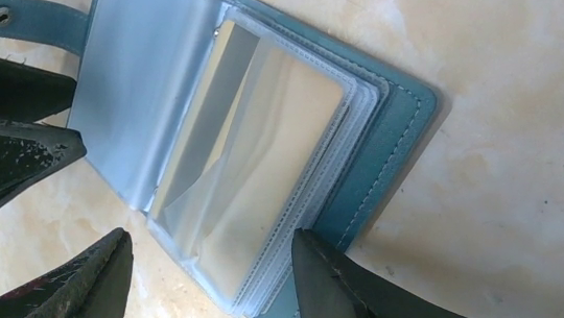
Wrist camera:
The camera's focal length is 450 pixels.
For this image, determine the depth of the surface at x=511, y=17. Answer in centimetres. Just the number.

12.2

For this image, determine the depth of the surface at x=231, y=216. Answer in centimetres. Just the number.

16.5

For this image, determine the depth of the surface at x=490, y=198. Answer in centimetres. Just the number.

12.8

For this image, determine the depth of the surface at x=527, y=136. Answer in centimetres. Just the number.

12.2

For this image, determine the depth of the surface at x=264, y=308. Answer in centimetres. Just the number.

16.7

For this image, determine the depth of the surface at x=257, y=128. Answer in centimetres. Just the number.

15.6

